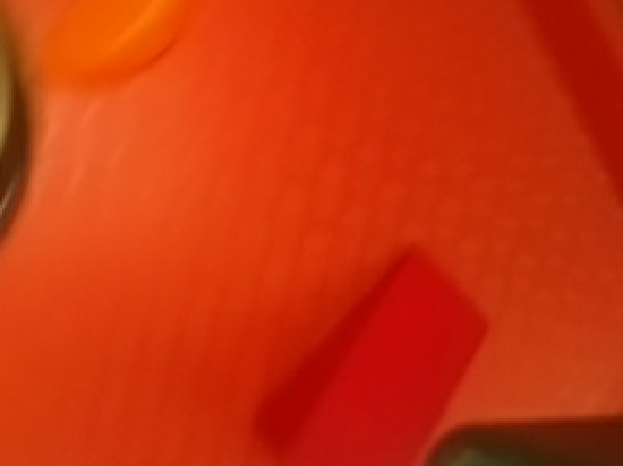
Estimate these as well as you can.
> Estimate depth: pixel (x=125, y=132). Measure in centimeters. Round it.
18 cm
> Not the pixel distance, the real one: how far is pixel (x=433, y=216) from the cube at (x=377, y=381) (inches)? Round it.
2 in
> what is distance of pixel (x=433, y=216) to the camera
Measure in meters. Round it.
0.20 m
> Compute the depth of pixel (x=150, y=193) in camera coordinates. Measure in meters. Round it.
0.18 m
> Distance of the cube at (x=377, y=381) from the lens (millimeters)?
184 mm
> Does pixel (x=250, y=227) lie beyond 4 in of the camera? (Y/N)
Y
